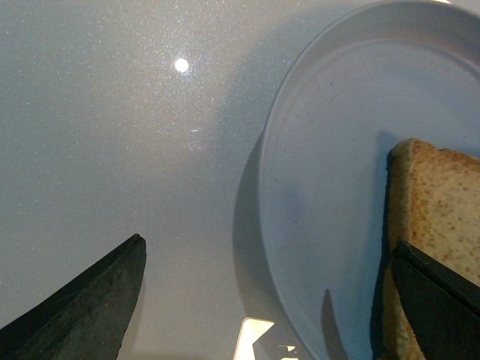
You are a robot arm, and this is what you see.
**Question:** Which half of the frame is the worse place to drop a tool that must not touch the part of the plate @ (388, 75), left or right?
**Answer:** Right

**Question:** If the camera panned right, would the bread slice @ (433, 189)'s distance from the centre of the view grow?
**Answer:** No

